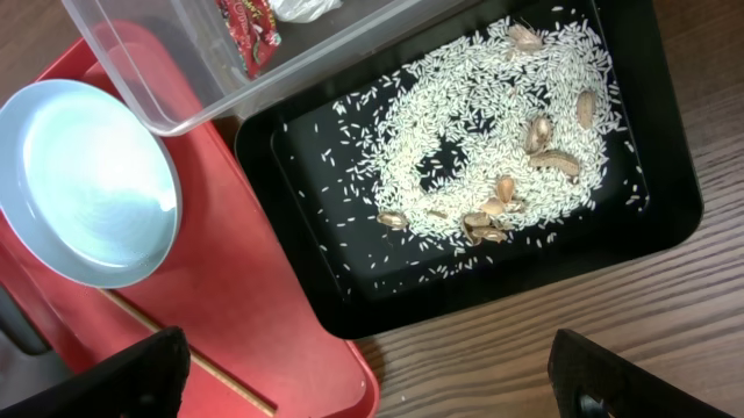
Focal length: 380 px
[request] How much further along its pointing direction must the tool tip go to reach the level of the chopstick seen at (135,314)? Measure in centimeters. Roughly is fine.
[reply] ~22 cm
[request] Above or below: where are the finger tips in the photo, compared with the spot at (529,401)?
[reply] Above
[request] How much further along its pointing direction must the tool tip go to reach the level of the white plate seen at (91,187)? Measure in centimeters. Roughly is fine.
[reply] ~25 cm
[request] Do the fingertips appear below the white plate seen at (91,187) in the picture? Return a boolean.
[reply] True
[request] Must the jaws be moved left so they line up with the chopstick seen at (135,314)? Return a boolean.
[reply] True
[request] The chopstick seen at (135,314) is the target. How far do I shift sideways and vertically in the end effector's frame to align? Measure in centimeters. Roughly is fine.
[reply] Left: 23 cm, down: 18 cm
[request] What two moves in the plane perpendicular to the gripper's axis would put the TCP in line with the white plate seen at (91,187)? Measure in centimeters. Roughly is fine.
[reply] Left: 26 cm, down: 5 cm
